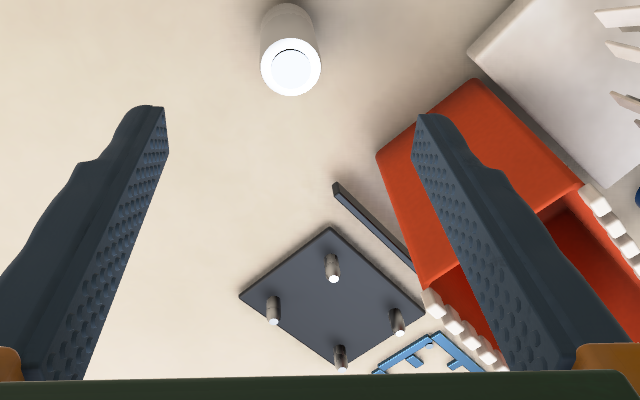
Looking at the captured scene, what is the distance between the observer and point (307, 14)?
412 mm

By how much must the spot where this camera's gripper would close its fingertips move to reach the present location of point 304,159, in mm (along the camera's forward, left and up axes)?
(324, 6, 17)

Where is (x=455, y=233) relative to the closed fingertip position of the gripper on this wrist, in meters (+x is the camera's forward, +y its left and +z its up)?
(-0.038, -0.043, -0.031)

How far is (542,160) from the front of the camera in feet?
1.077

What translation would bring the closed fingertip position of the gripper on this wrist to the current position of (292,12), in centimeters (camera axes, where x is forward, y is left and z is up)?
(22.1, 1.2, 12.2)

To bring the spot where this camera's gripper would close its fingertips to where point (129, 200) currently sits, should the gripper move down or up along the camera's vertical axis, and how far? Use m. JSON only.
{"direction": "down", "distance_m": 0.022}

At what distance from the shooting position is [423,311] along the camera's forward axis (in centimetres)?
60.2

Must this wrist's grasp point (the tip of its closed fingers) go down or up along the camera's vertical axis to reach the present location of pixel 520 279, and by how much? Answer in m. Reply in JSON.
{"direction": "down", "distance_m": 0.038}

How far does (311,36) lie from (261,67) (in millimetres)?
44

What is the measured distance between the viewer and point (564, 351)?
83 millimetres

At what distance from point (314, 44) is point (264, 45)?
0.114 ft

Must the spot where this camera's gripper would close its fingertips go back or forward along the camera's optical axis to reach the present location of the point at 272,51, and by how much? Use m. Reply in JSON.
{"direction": "forward", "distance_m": 0.177}

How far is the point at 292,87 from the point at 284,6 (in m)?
0.087

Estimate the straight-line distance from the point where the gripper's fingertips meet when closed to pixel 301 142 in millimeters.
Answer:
315

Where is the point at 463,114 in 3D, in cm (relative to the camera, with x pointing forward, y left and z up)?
(42.5, -12.1, 7.2)

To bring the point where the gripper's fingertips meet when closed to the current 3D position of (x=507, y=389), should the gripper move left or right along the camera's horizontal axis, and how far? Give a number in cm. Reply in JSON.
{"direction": "right", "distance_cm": 3.2}

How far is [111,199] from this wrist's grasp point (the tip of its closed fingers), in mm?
70

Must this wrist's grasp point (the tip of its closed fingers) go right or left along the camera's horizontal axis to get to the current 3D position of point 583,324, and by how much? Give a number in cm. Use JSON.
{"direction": "right", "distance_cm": 5.5}

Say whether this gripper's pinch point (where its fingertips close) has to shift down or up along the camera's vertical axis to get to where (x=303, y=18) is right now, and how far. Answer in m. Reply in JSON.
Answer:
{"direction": "up", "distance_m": 0.117}

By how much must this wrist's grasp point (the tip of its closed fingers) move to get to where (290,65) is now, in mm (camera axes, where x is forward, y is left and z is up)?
(180, 11, 71)
